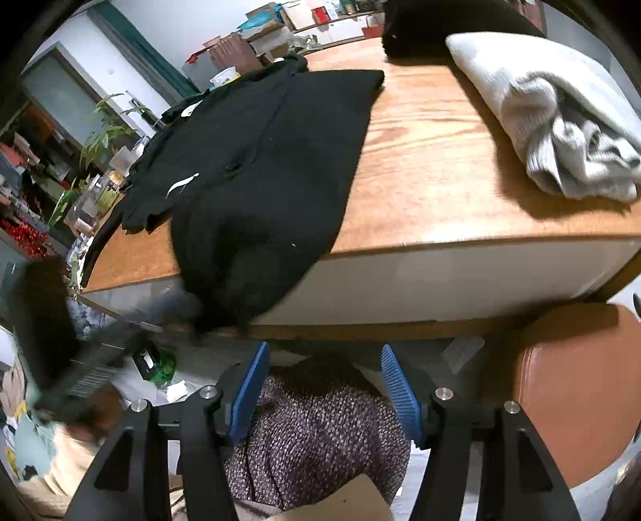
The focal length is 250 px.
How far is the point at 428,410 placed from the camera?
0.216ft

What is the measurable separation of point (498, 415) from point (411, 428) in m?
0.031

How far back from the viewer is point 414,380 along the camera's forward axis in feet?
0.263

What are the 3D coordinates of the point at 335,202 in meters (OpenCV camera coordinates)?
(0.007, -0.042, 0.133)

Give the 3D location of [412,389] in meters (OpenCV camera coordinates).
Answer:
(0.031, 0.039, 0.076)

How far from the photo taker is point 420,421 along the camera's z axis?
0.207 feet

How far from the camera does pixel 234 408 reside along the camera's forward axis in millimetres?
73

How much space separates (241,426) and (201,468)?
0.086 ft

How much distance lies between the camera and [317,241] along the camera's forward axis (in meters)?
0.126

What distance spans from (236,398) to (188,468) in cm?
3.4

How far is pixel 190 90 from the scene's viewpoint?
2110mm

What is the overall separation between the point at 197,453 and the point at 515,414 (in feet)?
0.326

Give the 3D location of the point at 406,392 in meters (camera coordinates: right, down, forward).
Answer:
(0.029, 0.040, 0.076)

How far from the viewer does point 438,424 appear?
0.196 feet

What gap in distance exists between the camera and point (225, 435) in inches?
2.45

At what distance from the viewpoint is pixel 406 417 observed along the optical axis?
7.3 cm
